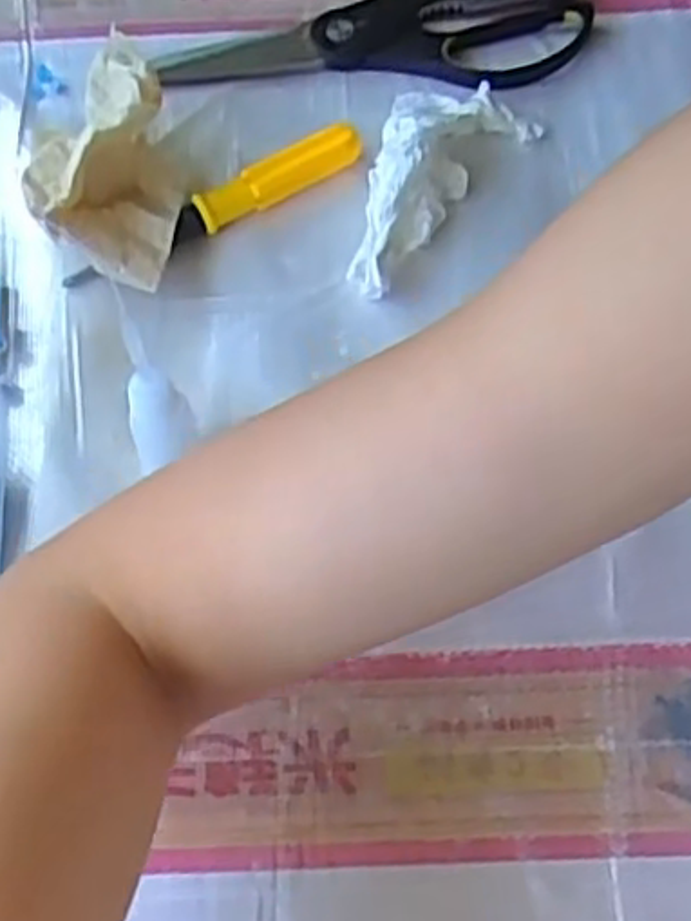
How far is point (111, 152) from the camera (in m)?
0.452
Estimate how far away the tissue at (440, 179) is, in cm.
48.6
